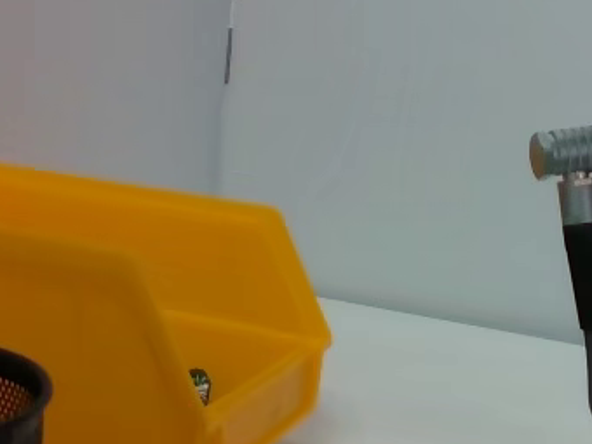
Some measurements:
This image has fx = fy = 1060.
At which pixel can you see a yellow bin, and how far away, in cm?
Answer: [110, 361], 41 centimeters
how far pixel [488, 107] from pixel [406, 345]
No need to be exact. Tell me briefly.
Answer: I get 19 centimeters.
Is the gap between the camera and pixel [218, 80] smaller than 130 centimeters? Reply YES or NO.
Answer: YES
